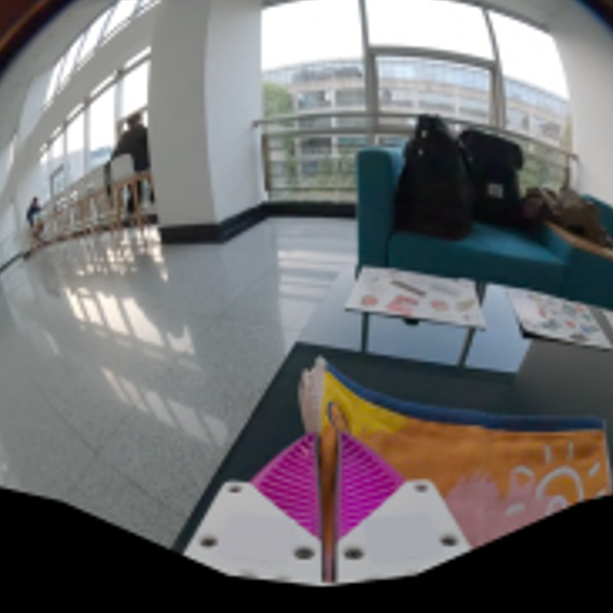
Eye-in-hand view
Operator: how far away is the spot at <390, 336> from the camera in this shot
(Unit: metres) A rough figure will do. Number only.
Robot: 0.49
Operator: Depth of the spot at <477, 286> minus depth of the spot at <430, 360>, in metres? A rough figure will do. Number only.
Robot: 0.19
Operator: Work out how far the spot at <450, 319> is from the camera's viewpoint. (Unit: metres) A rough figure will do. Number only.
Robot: 0.50
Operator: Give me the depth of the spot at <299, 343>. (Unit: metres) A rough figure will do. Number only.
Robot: 0.49
